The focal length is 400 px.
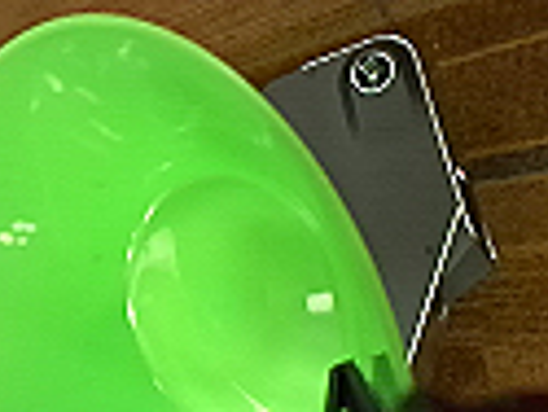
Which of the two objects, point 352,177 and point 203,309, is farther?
point 352,177

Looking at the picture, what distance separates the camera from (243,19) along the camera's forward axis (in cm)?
92.6

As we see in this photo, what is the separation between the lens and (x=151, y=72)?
0.144 meters

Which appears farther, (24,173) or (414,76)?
(414,76)

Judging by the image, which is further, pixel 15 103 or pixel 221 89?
pixel 15 103

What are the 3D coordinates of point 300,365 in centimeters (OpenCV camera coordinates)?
(1.1, 6.9, 16.9)

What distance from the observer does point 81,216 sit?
182 millimetres

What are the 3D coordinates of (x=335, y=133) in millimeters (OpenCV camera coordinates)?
(79, -92, 498)

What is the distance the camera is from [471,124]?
683 millimetres

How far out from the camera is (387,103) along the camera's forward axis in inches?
18.60

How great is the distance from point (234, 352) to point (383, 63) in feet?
1.352

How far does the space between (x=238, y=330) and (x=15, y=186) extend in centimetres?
11.1

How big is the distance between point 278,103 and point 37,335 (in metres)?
0.446

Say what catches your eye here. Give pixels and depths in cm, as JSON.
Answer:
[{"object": "bright green bowl", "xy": [146, 243], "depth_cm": 18.8}]

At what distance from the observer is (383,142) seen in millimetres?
468

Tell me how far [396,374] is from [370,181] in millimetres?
375

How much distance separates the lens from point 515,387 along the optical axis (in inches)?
24.71

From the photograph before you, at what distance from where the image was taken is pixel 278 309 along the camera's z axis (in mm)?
171
